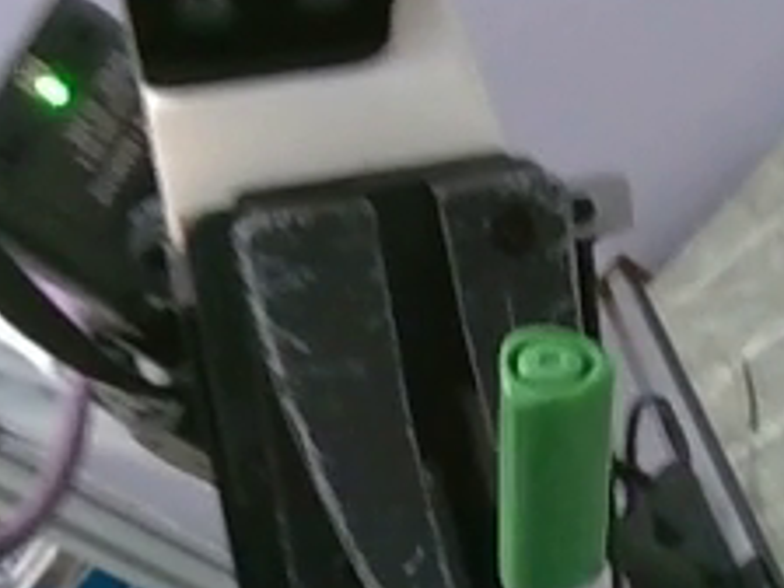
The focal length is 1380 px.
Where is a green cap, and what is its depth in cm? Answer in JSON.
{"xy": [558, 376], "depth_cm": 14.0}
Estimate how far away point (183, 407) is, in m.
0.334
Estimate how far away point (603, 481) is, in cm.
15.1
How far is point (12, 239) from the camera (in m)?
0.283
